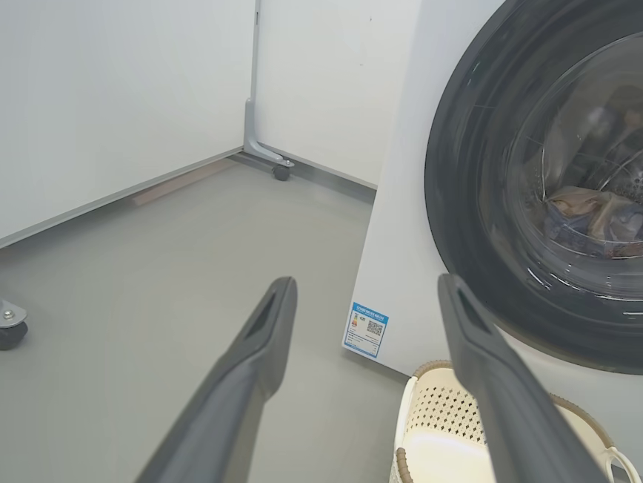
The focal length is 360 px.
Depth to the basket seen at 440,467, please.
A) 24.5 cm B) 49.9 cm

B

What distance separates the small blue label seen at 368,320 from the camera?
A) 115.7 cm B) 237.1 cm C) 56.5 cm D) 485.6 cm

C

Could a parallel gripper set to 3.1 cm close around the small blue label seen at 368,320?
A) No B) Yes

A

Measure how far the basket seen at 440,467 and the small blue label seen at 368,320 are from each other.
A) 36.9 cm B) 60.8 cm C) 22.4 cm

C

